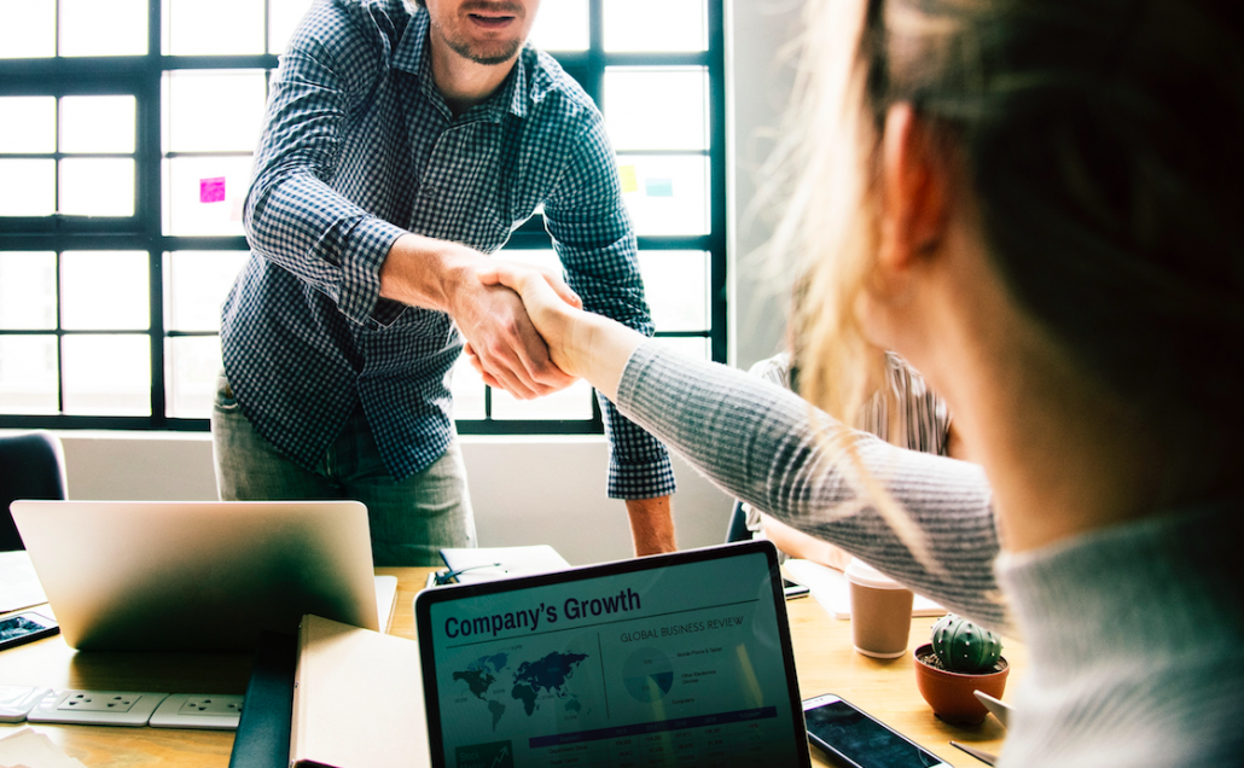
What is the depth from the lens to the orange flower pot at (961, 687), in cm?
76.8
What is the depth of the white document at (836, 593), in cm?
117.2
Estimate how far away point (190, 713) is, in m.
0.809
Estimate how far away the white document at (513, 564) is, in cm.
123.3
